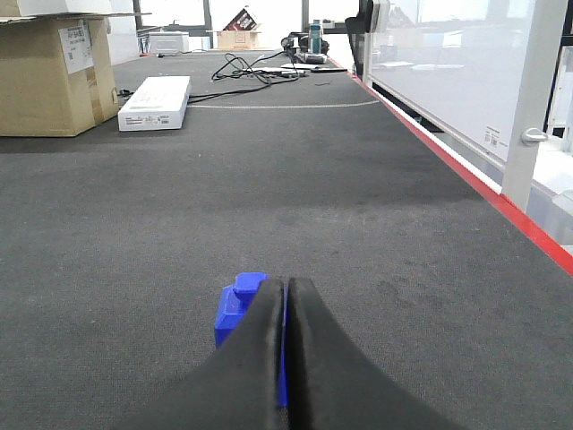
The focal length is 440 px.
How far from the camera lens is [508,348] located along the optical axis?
1.179 ft

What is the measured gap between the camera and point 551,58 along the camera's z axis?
0.573 metres

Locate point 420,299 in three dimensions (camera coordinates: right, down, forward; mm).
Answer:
(126, 93, 421)

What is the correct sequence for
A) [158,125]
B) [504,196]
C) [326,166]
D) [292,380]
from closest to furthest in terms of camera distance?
[292,380], [504,196], [326,166], [158,125]

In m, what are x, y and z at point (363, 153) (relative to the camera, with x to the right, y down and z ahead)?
(0.149, -0.091, 0.855)

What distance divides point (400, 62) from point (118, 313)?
1.116 metres

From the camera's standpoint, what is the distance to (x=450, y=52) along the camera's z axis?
89.8cm

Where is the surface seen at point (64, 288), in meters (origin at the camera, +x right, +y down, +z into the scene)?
(-0.222, 0.087, 0.447)

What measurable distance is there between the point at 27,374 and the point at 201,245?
224 millimetres

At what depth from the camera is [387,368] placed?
34.1 centimetres

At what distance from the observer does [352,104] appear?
1.292m

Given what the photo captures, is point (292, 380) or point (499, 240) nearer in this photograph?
point (292, 380)

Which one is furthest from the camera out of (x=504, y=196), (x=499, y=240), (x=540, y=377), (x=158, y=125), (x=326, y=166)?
(x=158, y=125)

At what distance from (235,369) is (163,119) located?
102.3 cm

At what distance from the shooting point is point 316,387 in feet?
0.238

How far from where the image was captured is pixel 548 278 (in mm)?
449

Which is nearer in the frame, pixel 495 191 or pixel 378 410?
pixel 378 410

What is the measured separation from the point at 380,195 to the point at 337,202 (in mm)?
70

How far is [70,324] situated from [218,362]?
1.213ft

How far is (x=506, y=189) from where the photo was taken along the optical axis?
0.654 metres

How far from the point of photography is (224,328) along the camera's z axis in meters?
0.281

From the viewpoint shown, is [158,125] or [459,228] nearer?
[459,228]

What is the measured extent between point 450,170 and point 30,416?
66.5cm
